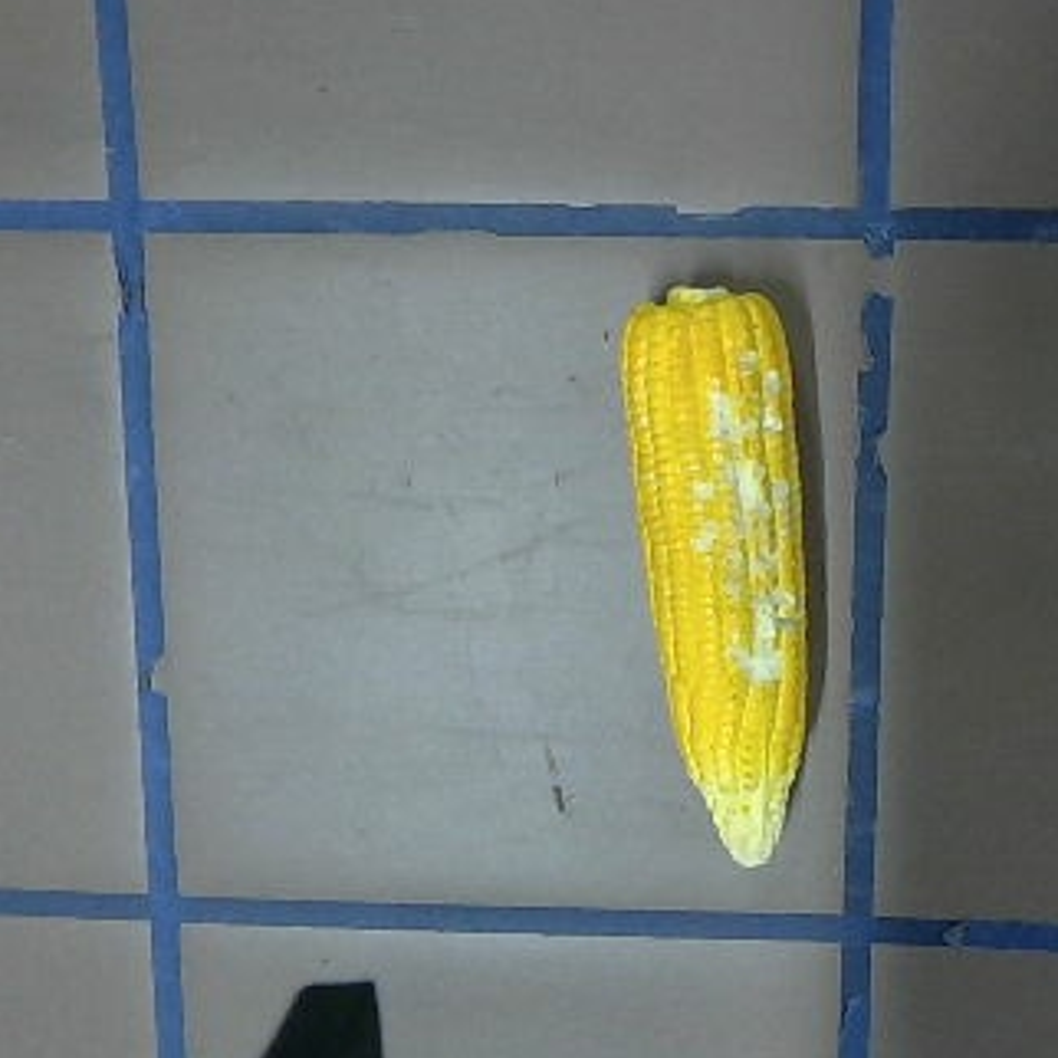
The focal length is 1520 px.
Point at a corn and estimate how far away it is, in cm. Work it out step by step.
Pixel: (701, 359)
Endpoints: (700, 291), (744, 865)
Span in pixels = sqrt((744 - 700)^2 + (865 - 291)^2) = 576 px
True span ≈ 18.8 cm
Depth = focal length * true span / span in pixels = 1520 * 18.8 / 576 = 49.6 cm
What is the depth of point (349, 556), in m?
0.506
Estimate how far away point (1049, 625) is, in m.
0.500
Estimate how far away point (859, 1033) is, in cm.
53.0
